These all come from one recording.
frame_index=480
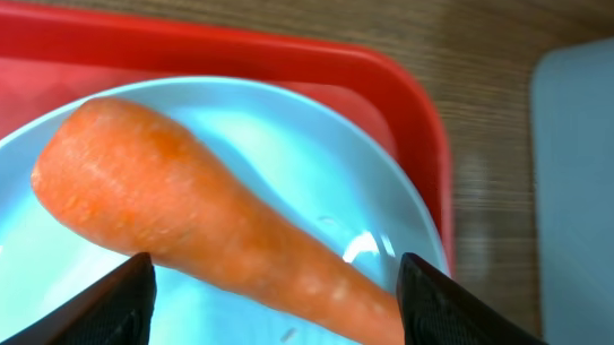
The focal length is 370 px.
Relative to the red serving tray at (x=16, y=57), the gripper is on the right.
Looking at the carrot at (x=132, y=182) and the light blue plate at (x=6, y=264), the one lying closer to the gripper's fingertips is the carrot.
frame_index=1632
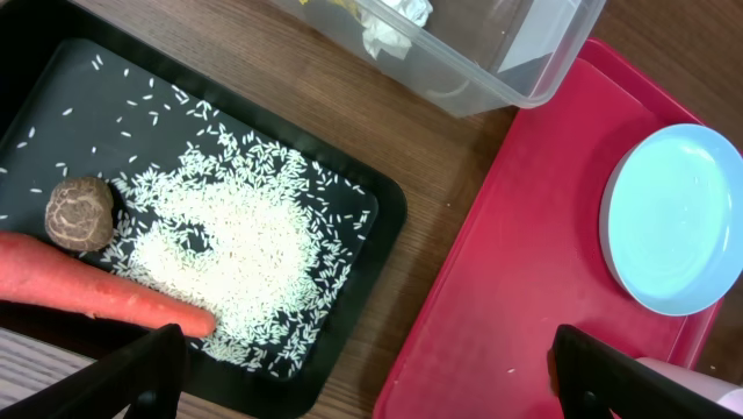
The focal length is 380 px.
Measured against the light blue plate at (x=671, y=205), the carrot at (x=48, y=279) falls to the left in the image.
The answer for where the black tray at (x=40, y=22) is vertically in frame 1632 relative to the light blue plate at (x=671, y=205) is up.
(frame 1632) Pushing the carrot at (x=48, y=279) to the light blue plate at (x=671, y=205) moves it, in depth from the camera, farther
